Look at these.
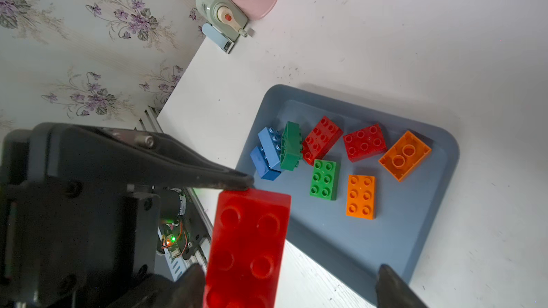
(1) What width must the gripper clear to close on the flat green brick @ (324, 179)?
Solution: around 35 mm
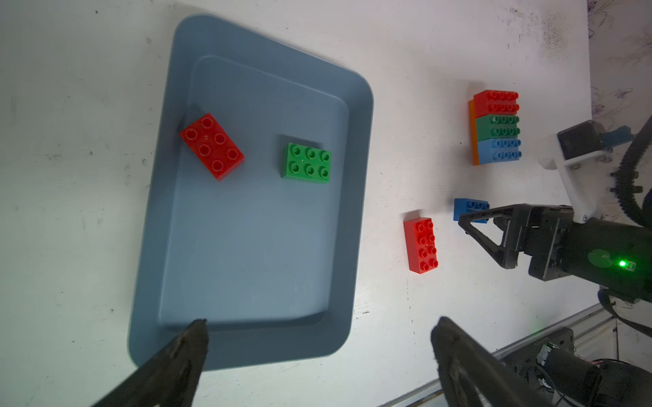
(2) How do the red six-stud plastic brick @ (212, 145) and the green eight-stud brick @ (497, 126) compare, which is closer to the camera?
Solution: the red six-stud plastic brick
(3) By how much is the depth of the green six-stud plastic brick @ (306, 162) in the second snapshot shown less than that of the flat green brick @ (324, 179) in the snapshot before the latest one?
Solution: 79 mm
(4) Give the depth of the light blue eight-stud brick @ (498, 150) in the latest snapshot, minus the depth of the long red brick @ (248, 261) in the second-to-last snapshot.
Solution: 220 mm
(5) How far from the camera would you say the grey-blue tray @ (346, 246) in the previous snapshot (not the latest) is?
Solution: around 301 mm
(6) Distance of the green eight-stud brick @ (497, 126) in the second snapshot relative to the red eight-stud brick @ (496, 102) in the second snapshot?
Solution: around 31 mm
